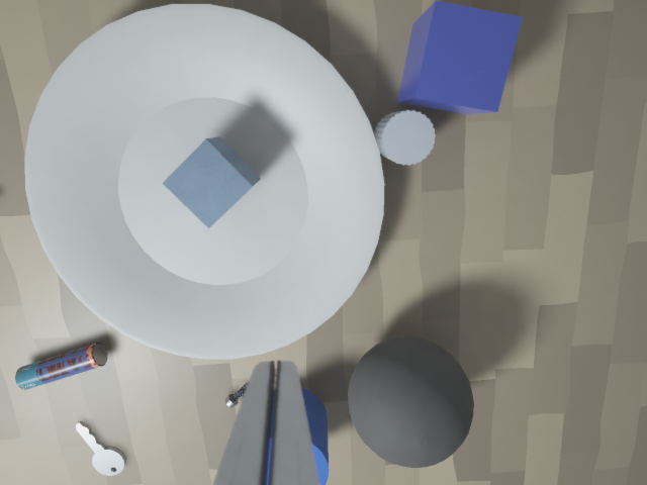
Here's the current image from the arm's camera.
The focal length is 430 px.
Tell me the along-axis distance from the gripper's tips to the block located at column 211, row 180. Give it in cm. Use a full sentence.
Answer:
Along where the gripper points, the separation between its tips and the block located at column 211, row 180 is 11.5 centimetres.
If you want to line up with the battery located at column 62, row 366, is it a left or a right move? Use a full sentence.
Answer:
To grasp the battery located at column 62, row 366, the jaws have to slide left.
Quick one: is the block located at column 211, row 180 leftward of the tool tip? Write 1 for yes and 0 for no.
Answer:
1
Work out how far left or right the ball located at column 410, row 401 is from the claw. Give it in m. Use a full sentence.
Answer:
Relative to the jaws, the side-to-side position of the ball located at column 410, row 401 is 0.054 metres to the right.
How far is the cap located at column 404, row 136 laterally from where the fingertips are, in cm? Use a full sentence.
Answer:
Compared with the fingertips, the cap located at column 404, row 136 sits off to the side by 5.2 centimetres to the right.
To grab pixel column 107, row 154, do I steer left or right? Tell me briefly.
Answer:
Pixel column 107, row 154 lies to the gripper's left.
